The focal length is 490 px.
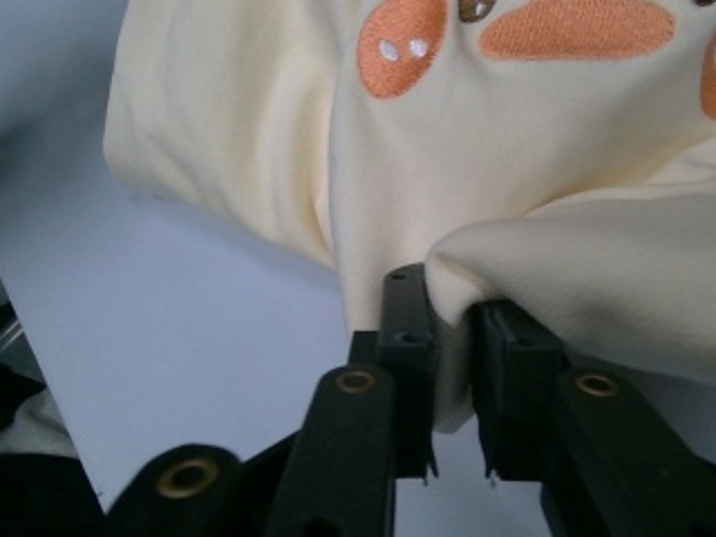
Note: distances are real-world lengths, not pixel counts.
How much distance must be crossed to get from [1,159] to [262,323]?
0.721ft

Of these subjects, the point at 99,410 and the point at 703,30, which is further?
the point at 99,410

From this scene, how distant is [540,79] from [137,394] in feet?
0.58

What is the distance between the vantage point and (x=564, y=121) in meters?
0.10

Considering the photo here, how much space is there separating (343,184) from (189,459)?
77 millimetres

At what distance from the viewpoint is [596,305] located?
3.14 inches

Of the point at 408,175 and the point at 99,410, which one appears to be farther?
the point at 99,410

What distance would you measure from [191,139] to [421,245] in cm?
9.8

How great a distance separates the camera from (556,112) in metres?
0.10

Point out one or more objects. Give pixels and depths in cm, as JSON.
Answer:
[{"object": "yellow cloth", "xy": [506, 274], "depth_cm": 8.5}]

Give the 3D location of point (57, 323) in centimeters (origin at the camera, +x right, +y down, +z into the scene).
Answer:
(-13.3, 2.4, 22.6)

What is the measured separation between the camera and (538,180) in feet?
0.34

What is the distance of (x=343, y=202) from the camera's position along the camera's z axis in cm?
12.1

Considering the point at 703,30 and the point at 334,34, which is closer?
the point at 703,30

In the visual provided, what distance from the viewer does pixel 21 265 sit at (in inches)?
9.89

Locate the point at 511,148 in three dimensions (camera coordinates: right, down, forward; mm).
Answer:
(34, -26, 104)

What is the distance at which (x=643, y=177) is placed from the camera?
0.360ft

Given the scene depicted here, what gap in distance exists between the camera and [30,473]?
0.942 ft
